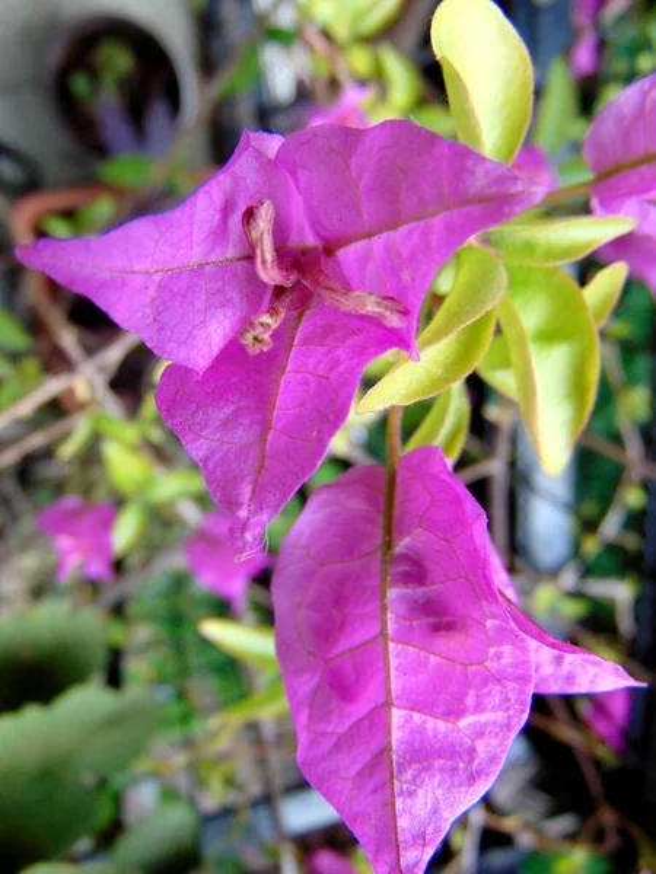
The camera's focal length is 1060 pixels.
Question: What would you say the width of the blurred plant pot at (x=120, y=86) is (centimetres)? Round it. Answer in a sentence.
Answer: For the blurred plant pot at (x=120, y=86), the width is 11 cm.

Question: Looking at this photo, what's the depth of the blurred plant pot at (x=120, y=86) (centimetres)? Round it. Answer in a sentence.
Answer: Relative to the camera, the blurred plant pot at (x=120, y=86) sits at a depth of 77 cm.

